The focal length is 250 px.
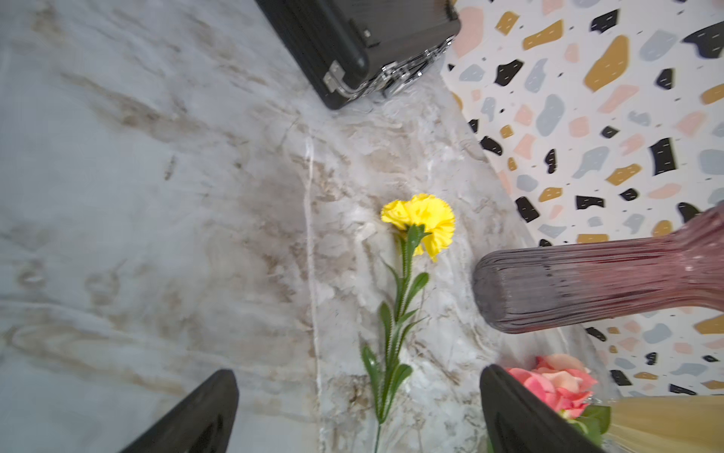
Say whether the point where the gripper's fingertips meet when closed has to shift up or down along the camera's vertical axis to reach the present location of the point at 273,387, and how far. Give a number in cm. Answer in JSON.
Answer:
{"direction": "down", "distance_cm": 4.4}

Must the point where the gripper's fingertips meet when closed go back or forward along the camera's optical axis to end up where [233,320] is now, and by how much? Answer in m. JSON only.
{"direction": "forward", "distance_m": 0.069}

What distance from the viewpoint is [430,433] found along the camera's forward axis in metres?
0.236

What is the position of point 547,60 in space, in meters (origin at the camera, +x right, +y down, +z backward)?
(0.288, -0.249, -0.384)

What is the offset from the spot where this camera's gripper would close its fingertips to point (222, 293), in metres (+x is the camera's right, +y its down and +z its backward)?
(-0.088, -0.015, -0.070)

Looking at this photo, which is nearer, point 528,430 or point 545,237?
point 528,430

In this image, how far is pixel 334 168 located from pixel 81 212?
0.573 feet

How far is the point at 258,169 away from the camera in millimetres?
201

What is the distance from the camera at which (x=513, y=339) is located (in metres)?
0.368

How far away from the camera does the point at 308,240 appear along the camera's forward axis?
211 mm

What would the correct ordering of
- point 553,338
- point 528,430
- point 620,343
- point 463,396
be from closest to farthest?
point 528,430 < point 463,396 < point 553,338 < point 620,343

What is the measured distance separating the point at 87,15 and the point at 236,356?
0.729 feet

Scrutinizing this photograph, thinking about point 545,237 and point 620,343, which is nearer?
point 545,237

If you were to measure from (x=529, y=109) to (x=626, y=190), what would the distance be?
205mm

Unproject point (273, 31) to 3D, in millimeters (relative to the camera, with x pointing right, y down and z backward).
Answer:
(-81, -184, -244)

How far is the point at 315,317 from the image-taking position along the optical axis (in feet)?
0.649

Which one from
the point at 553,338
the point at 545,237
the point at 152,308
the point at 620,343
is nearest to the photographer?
the point at 152,308

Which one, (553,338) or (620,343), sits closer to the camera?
(553,338)

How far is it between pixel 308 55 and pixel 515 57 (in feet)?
1.176

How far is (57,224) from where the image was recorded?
0.129m

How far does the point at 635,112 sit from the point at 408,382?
0.481 metres

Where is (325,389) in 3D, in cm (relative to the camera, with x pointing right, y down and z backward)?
(-2.4, 10.6, -18.9)

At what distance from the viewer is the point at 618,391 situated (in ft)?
1.972

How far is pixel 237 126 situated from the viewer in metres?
0.199

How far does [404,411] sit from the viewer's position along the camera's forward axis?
22.5 centimetres

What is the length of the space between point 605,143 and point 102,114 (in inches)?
23.94

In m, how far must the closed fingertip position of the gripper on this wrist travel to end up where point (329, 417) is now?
0.118
